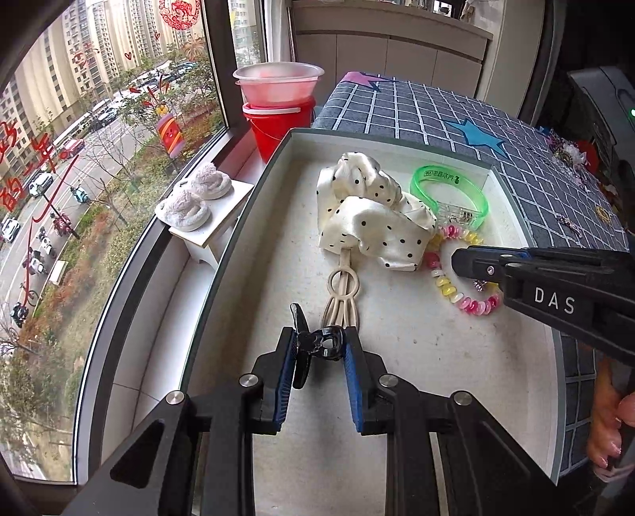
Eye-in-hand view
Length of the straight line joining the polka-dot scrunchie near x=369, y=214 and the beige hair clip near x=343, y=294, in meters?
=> 0.051 meters
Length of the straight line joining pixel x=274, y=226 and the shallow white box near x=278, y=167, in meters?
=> 0.053 meters
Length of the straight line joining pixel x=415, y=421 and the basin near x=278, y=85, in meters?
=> 1.061 meters
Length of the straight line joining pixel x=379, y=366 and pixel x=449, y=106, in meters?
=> 0.533 meters
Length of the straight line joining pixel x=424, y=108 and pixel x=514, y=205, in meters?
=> 0.299 meters
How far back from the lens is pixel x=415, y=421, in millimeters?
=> 59 millimeters
